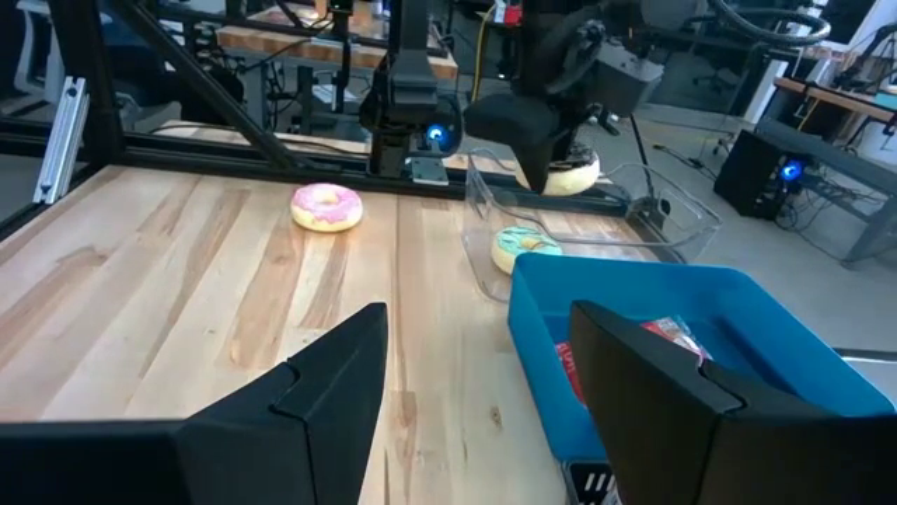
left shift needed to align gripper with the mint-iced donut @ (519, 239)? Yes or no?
No

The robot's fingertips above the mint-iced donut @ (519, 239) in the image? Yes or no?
No

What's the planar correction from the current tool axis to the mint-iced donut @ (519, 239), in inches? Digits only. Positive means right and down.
2.5, 3.9

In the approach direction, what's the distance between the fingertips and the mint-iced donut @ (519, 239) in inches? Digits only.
13.7

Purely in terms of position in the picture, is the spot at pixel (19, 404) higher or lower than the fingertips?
Lower

